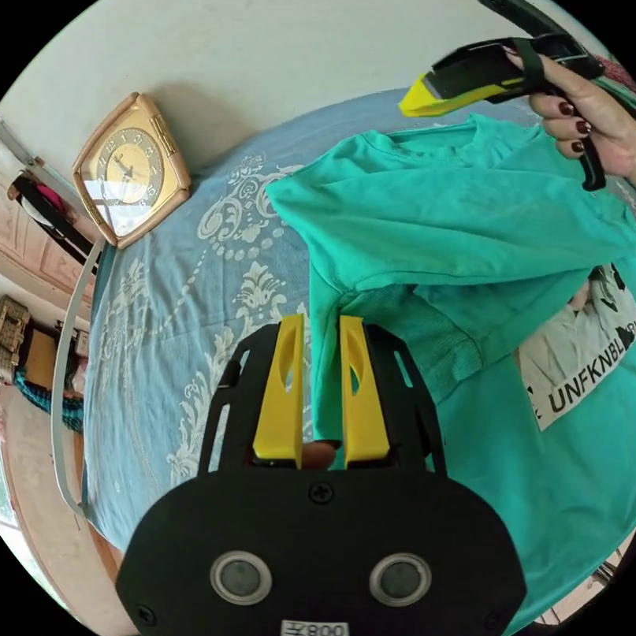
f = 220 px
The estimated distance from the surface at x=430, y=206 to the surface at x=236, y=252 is 313 mm.
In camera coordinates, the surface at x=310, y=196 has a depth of 311 mm.
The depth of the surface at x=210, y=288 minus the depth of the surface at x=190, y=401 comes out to 68 mm.
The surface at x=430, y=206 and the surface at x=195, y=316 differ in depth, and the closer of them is the surface at x=430, y=206.
